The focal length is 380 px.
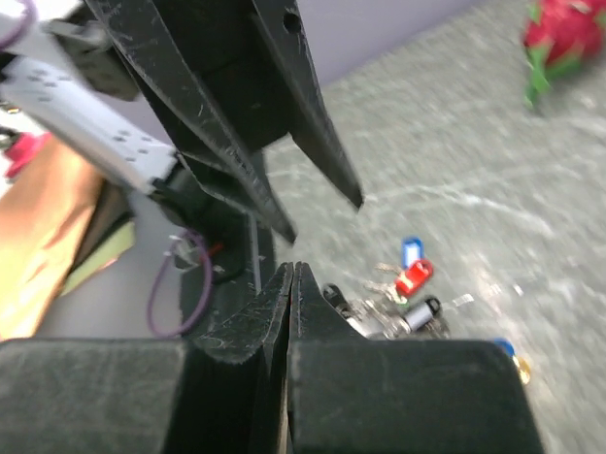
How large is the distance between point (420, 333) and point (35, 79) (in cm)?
50.1

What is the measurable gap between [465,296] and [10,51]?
0.539 meters

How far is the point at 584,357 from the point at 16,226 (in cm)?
102.3

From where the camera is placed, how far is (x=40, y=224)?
2.683 ft

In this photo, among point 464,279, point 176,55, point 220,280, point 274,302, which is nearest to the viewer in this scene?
point 274,302

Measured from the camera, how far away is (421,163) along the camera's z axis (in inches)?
20.11

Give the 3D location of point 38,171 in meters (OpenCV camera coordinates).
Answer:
(-0.632, -0.134, 0.909)

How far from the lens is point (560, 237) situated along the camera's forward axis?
0.372 m

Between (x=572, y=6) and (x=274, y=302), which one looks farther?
(x=572, y=6)

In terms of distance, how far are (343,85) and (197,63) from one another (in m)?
0.576

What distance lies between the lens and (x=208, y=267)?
569 mm

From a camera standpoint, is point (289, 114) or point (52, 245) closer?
point (289, 114)

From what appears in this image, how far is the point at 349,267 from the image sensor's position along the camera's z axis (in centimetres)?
46.9

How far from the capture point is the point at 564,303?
1.110 ft

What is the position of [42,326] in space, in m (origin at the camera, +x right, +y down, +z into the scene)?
(-0.482, 0.184, 0.705)

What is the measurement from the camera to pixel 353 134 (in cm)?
61.2

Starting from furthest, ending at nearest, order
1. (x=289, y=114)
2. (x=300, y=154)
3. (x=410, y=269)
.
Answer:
(x=300, y=154), (x=410, y=269), (x=289, y=114)

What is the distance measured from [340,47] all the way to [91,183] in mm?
626

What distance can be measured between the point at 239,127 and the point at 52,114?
1.167 feet

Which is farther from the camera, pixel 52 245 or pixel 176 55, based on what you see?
pixel 52 245

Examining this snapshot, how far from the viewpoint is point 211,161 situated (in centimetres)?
17.6

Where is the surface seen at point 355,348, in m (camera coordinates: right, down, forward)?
(0.005, 0.011, 0.033)

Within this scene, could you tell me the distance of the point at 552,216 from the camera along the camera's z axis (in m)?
0.388
